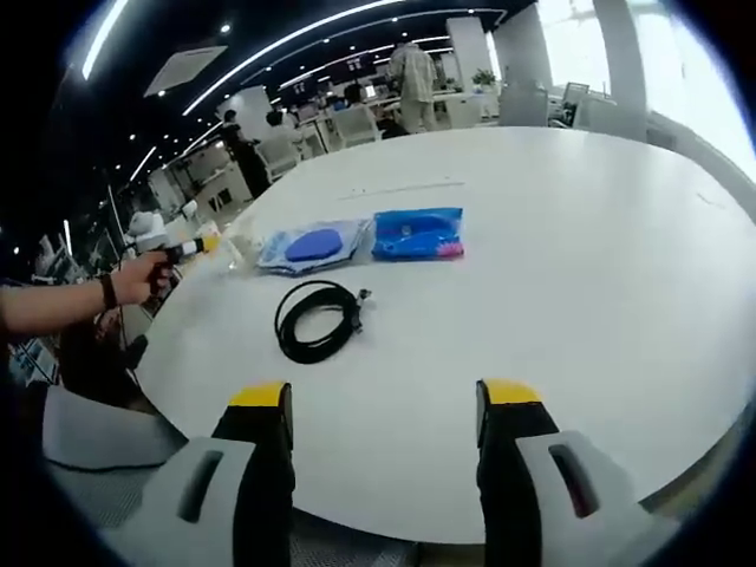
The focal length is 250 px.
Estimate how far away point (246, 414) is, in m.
0.072
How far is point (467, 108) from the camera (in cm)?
227.2
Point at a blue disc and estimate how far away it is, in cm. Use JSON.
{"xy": [310, 247], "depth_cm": 41.2}
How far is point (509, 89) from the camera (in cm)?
165.5
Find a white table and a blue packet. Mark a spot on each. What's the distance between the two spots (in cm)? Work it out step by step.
White table: pixel (567, 260), depth ~ 25.9 cm
Blue packet: pixel (418, 233), depth ~ 35.0 cm
Difference across the image ~ 19.2 cm
Depth difference = 35.0 - 25.9 = 9.1 cm
Distance = sqrt(difference across the image**2 + depth difference**2) = sqrt(19.2**2 + 9.1**2) = 21.2 cm
